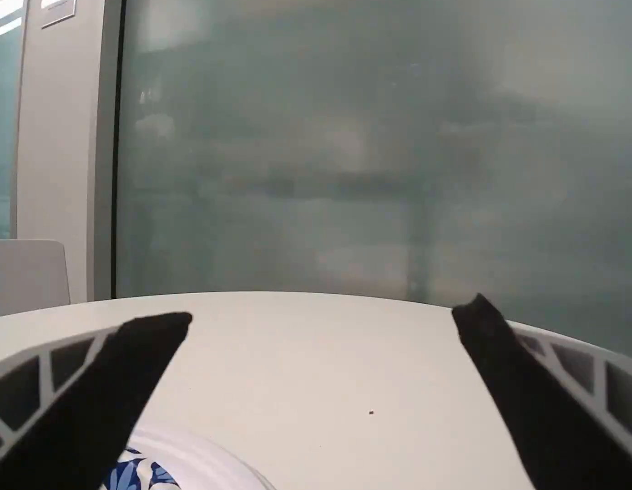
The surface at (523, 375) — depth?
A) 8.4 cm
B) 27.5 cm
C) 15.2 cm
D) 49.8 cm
A
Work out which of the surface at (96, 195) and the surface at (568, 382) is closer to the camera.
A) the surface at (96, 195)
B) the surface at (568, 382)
B
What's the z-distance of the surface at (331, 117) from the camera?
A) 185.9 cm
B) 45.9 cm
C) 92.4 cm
C
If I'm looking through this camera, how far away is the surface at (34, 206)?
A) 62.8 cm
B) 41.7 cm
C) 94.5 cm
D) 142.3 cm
D
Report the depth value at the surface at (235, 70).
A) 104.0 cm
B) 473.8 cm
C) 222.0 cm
A
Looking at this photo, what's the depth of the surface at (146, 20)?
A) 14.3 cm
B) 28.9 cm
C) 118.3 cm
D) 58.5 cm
C
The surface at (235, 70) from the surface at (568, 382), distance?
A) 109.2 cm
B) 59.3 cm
A
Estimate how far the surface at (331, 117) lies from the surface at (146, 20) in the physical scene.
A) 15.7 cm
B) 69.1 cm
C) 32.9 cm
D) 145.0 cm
B
